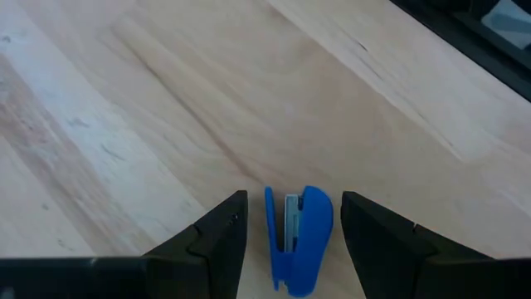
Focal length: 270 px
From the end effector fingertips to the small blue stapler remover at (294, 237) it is 1.6 centimeters.
